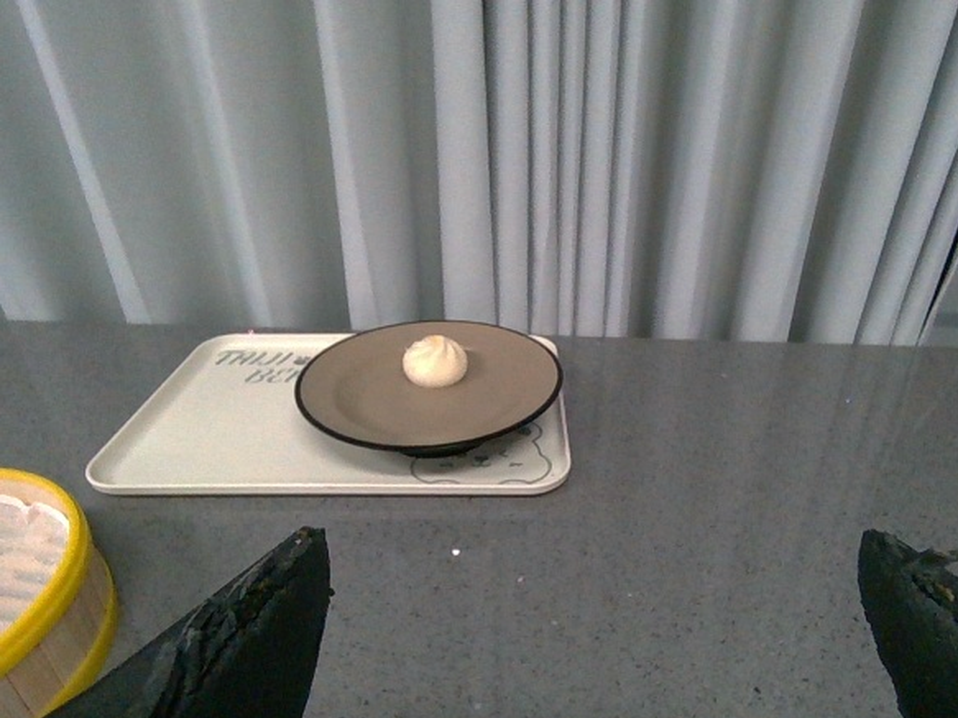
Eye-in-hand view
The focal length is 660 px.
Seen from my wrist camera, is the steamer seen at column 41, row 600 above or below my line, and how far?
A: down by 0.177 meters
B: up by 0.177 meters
A: down by 0.177 meters

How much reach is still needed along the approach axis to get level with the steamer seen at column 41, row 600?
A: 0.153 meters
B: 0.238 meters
A: 0.153 meters

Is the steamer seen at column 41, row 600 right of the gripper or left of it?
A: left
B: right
A: left

